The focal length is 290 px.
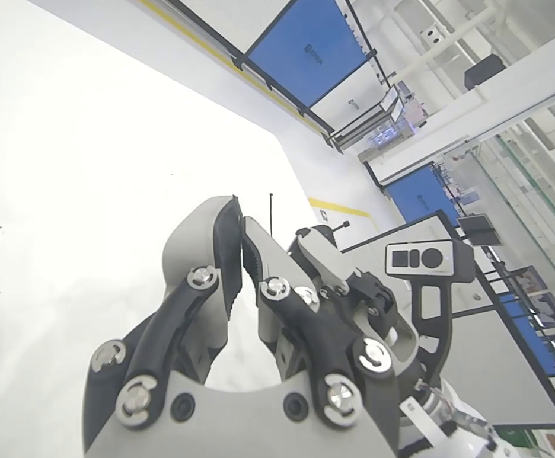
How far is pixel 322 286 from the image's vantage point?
0.21 metres

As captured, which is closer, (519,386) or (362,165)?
(519,386)

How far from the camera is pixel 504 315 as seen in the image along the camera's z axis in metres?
0.94

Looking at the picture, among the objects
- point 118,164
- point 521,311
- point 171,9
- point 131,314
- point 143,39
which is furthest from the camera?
point 521,311

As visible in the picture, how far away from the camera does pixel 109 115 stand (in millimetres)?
302

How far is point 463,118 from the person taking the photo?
3.65 m

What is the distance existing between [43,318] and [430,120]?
460.7cm

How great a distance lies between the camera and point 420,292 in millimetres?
276

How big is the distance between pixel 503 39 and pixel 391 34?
53.79 inches

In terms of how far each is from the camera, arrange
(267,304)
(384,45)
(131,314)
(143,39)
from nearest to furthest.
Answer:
(267,304), (131,314), (143,39), (384,45)

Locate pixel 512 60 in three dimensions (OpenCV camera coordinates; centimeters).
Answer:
(297.3, -218.0, 367.6)

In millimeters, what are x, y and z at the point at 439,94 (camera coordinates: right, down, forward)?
(2275, -1937, 4053)

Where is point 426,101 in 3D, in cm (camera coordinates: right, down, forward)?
(214.1, -188.0, 411.9)

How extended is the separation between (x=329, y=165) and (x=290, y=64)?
1.15m

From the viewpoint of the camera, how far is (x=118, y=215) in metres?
0.26

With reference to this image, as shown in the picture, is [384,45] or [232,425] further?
[384,45]

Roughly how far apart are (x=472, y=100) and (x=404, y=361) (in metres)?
4.45

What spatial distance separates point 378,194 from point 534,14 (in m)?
2.75

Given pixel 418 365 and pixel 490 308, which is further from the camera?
pixel 490 308

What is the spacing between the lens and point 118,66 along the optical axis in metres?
0.35

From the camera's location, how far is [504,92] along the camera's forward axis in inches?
132.63

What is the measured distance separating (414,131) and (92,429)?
15.200ft

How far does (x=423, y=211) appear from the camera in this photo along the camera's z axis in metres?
4.08
